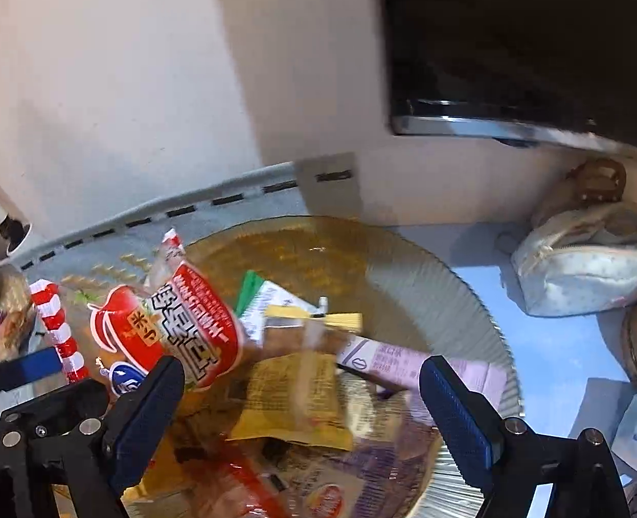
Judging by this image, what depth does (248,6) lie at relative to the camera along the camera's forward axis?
0.153m

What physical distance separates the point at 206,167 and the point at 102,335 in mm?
182

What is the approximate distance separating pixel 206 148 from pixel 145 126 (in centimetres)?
5.8

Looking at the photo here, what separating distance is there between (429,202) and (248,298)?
0.596 ft

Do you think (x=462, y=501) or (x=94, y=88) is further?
(x=94, y=88)

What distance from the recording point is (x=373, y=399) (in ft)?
0.523

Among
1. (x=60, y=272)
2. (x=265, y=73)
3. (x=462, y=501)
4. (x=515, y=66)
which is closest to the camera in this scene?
(x=515, y=66)

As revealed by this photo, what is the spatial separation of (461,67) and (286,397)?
0.169 m

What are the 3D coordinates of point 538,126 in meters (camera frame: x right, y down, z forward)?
(0.095, -0.057, 0.102)

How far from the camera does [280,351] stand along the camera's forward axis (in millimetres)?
178

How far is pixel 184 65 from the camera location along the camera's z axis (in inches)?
7.20

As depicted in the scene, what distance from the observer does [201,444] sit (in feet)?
0.515

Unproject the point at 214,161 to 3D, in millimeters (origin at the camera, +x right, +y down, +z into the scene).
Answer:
(-88, -84, 251)

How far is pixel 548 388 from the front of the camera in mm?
181

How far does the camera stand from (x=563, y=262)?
0.177 metres

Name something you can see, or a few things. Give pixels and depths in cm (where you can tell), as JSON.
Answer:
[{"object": "yellow snack sachet", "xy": [296, 397], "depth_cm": 15.0}, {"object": "ribbed amber glass plate", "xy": [432, 298]}]

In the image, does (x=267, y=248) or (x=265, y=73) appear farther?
(x=267, y=248)

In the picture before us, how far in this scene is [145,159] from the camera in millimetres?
245
